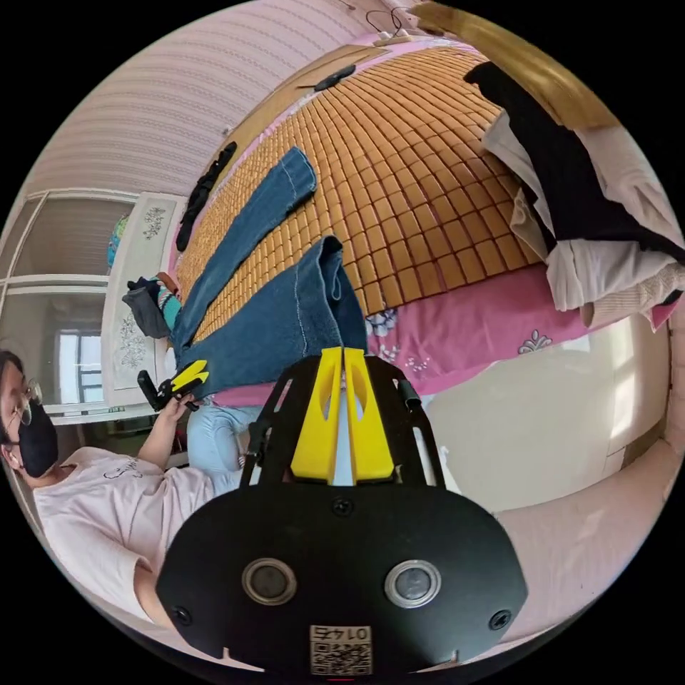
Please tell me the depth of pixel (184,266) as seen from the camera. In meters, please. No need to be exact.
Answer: 0.87
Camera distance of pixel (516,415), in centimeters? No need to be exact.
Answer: 49
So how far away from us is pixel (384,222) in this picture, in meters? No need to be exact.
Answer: 0.23
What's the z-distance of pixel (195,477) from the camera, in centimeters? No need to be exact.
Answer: 34
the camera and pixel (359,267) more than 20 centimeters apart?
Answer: Yes
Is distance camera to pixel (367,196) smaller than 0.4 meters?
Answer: Yes
